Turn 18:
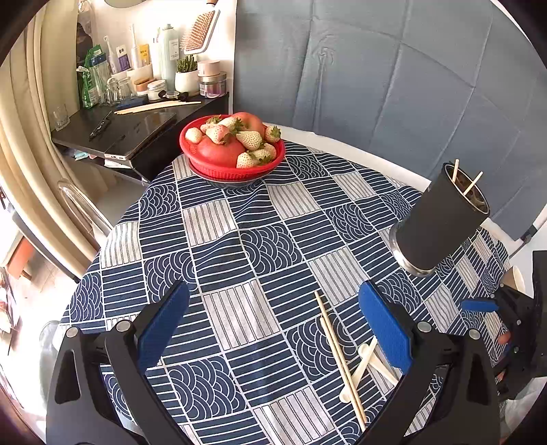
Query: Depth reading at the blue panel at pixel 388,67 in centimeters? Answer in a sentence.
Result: Measured from the camera, the blue panel at pixel 388,67 is 30.9 cm away.
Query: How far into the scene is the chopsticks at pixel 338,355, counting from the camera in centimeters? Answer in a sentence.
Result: Judging by eye, the chopsticks at pixel 338,355 are 20.3 cm from the camera.
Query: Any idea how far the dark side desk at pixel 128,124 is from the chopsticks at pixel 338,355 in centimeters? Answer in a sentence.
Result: Between the dark side desk at pixel 128,124 and the chopsticks at pixel 338,355, the distance is 58.5 cm.
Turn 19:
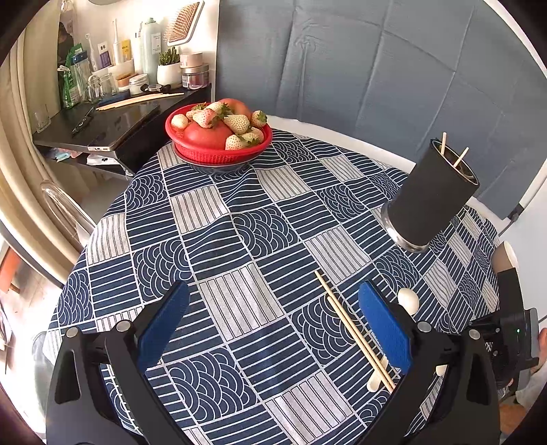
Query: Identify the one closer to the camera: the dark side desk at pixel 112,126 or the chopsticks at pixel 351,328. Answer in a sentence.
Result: Comparing the dark side desk at pixel 112,126 and the chopsticks at pixel 351,328, the smaller distance from the camera belongs to the chopsticks.
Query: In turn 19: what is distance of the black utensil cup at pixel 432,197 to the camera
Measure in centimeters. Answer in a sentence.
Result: The black utensil cup at pixel 432,197 appears at a camera distance of 23.5 cm.
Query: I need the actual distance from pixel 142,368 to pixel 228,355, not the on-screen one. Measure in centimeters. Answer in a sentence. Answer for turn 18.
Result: The distance separating pixel 142,368 and pixel 228,355 is roughly 17.8 cm.
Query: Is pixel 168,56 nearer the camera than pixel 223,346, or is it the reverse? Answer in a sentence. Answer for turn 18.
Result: Of pixel 168,56 and pixel 223,346, the lower depth value goes to pixel 223,346.
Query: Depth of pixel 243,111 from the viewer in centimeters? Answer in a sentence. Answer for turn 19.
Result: Pixel 243,111 lies at roughly 32.3 cm from the camera.
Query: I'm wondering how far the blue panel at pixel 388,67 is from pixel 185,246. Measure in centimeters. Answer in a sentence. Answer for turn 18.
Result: A string stretched from pixel 185,246 to the blue panel at pixel 388,67 would measure 52.5 cm.
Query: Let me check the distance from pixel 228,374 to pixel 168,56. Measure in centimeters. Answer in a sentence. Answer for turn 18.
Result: The estimated distance from pixel 168,56 to pixel 228,374 is 69.8 cm.
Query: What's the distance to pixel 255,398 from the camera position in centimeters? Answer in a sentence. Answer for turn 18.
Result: Pixel 255,398 appears at a camera distance of 17.0 cm.
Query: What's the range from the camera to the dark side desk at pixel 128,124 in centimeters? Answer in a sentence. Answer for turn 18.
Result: The range from the camera to the dark side desk at pixel 128,124 is 36.4 cm.
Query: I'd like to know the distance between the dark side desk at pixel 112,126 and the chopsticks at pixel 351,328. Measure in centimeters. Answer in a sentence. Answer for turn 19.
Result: distance from the dark side desk at pixel 112,126 to the chopsticks at pixel 351,328 is roughly 52.7 cm
